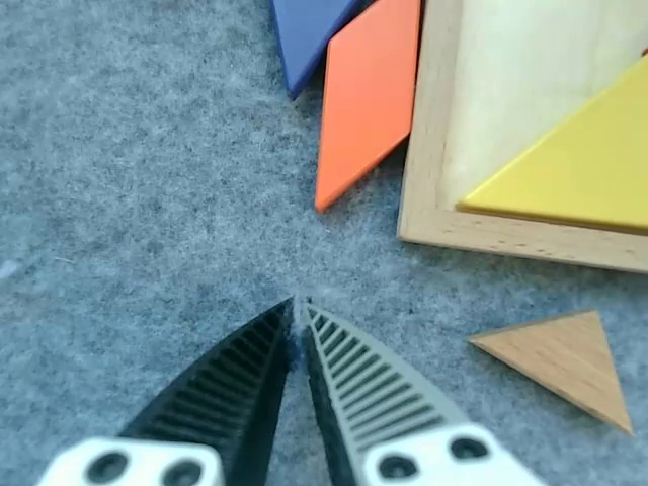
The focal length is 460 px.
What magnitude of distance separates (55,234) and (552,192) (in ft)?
0.46

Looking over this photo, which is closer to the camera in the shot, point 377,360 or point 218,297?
point 377,360

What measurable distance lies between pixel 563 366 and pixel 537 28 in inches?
3.64

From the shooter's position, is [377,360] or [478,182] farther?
[478,182]

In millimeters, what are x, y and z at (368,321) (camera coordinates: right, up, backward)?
(12, -22, -129)

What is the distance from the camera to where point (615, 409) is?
0.12m

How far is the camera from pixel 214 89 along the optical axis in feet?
0.45

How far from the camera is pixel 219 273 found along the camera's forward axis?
0.435 ft

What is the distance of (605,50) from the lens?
0.13 metres

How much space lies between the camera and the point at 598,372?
0.381 feet

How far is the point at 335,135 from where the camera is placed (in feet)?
0.41

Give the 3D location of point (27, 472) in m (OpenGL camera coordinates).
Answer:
(-0.086, -0.066, -0.131)

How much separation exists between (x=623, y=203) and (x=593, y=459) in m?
0.07

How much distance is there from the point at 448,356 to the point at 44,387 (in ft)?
0.38

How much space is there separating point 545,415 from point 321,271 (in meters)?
0.07

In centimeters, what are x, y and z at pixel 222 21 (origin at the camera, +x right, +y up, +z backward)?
(-3.1, 6.6, -13.7)

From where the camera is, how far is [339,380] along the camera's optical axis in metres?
0.09

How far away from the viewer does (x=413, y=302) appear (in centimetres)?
12.9

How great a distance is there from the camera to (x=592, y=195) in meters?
0.12

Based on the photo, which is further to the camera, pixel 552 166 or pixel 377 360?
pixel 552 166
